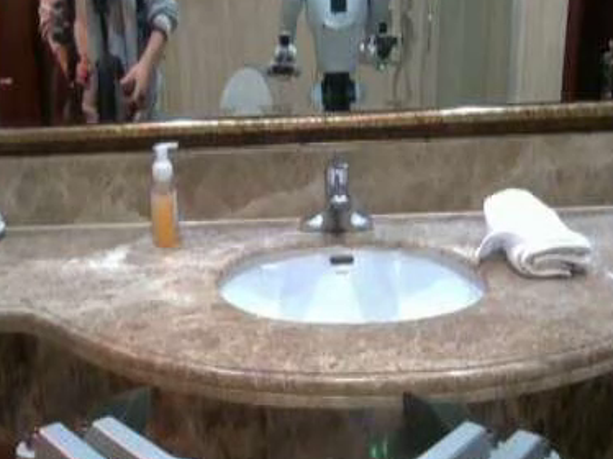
How far is the counter at pixel column 113, row 295 to the towel at pixel column 535, row 231 in centimeters?
Around 61.5 cm, point to point.
